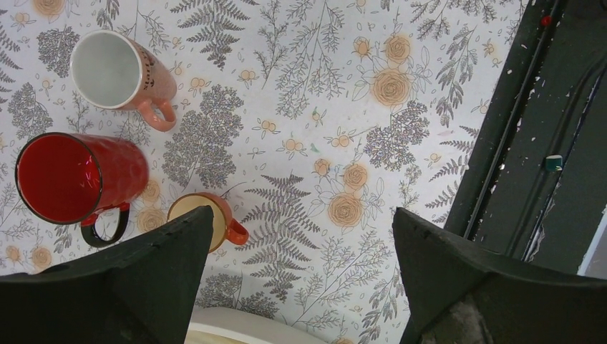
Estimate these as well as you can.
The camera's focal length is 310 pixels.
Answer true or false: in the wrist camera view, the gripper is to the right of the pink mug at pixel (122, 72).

true

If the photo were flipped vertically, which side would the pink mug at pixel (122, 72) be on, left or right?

left

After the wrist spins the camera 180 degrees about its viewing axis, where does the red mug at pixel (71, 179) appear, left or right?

right

